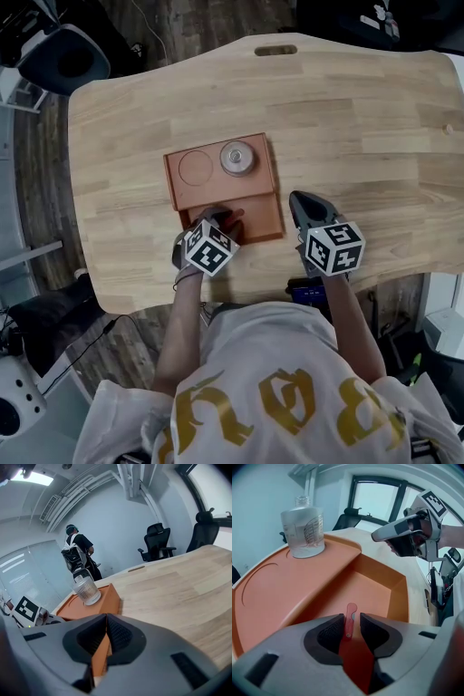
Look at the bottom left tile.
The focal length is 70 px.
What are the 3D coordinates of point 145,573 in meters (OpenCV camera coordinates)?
(0.166, -0.039, 0.374)

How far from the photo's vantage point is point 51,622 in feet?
0.41

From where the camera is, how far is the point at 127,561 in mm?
2071

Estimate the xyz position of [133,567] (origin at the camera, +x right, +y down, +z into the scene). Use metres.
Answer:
(0.133, -0.094, 0.514)

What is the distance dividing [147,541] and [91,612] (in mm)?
1285

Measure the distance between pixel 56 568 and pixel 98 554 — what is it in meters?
1.53

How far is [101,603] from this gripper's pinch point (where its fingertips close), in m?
0.06

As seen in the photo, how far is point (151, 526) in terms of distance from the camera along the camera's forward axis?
89.6cm

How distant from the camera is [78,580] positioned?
0.630ft

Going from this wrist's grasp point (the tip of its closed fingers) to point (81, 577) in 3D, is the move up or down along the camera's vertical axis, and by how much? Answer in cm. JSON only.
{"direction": "up", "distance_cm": 6.1}

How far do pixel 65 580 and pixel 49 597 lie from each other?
0.78m

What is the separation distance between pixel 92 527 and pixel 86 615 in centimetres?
235.6

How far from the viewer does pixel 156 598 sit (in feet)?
0.68

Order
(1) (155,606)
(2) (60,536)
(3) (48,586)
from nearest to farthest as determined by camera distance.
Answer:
(1) (155,606) → (3) (48,586) → (2) (60,536)

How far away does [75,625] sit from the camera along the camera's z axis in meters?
0.07

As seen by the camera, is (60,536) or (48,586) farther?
(60,536)

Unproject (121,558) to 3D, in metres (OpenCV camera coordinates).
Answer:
(0.168, -0.648, 2.068)

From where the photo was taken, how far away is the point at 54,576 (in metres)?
1.64

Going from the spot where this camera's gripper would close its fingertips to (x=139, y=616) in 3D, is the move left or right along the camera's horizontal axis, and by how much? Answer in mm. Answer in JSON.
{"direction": "right", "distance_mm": 92}

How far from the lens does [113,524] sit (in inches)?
62.42

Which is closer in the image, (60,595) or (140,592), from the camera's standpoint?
(140,592)

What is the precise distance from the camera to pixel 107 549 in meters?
1.99

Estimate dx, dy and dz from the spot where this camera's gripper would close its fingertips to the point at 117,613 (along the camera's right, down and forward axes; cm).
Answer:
(2.8, 6.0, 11.5)

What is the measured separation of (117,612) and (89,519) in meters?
2.50

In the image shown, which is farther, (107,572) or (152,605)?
(107,572)

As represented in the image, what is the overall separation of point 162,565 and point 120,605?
32.4cm

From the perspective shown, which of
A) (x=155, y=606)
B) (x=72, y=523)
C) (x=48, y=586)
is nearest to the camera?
(x=155, y=606)
